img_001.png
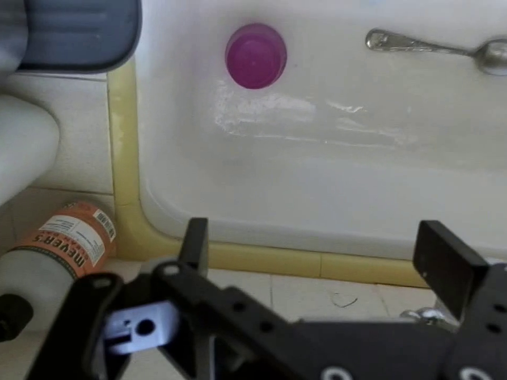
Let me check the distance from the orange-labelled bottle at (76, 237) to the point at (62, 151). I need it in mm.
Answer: 93 millimeters.
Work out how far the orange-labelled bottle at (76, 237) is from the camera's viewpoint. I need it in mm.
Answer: 314 millimeters.
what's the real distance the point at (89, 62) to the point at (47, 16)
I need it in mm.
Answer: 40 millimeters.
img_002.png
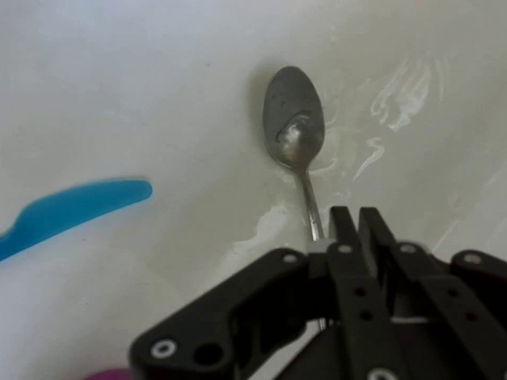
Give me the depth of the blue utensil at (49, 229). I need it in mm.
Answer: 237 millimeters.
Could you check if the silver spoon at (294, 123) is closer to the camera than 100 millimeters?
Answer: No.
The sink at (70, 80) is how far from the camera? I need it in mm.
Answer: 230 millimeters.
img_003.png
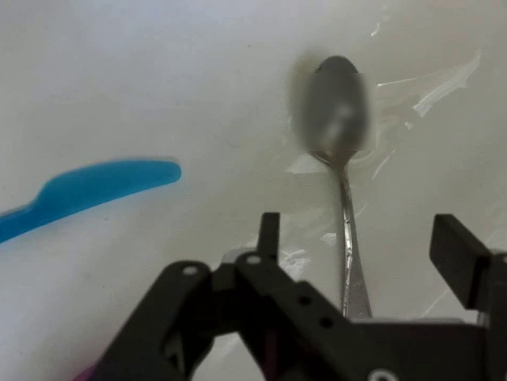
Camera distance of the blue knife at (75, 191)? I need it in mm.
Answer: 227 millimeters.
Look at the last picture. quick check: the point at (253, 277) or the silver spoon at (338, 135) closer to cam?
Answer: The point at (253, 277).
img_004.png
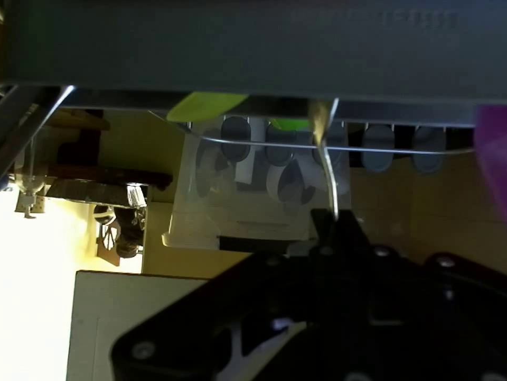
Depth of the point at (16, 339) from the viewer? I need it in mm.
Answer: 2837 millimeters.
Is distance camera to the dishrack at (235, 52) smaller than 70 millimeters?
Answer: No.
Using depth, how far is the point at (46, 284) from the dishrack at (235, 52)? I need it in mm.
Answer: 3808 millimeters.
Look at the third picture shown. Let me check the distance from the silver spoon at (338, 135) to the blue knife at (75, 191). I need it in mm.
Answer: 158 millimeters.
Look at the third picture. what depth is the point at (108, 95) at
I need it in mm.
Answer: 223 millimeters.
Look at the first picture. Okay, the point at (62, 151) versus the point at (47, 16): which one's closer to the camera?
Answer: The point at (47, 16).
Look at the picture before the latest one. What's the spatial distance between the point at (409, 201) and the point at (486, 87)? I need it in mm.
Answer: 92 millimeters.
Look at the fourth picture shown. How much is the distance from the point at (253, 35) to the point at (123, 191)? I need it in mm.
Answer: 1074 millimeters.
